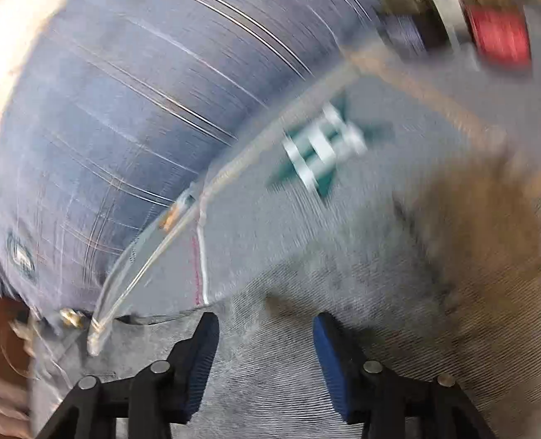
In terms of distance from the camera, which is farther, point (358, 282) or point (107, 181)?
point (107, 181)

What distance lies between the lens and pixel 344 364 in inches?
2.80

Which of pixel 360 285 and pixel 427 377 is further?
pixel 360 285

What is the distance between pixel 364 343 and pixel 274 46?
0.359 metres

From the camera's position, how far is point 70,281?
0.509m

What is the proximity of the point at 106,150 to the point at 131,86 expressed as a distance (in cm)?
12.0

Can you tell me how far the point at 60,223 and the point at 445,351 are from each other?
634mm

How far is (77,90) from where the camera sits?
0.298 m

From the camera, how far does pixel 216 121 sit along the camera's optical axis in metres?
0.359

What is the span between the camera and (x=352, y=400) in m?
0.057

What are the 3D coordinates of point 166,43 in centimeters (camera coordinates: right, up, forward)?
(-14.4, 25.8, 28.1)

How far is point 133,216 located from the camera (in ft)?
1.437

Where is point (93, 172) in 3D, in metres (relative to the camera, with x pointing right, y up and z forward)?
(-0.318, 0.094, 0.377)

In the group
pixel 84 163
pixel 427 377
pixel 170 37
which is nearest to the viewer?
pixel 427 377

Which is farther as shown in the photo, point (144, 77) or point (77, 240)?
point (77, 240)

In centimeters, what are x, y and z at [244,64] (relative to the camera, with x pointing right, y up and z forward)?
(-3.4, 22.1, 31.2)

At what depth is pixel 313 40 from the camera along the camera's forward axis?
0.292 meters

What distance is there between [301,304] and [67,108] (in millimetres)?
477

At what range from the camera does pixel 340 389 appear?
0.065 metres

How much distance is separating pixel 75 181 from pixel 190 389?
48.5cm

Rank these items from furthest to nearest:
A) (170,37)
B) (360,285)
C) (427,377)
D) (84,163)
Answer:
(84,163) → (170,37) → (360,285) → (427,377)

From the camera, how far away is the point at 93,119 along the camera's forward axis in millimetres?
328

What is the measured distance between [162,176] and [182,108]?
0.404 feet
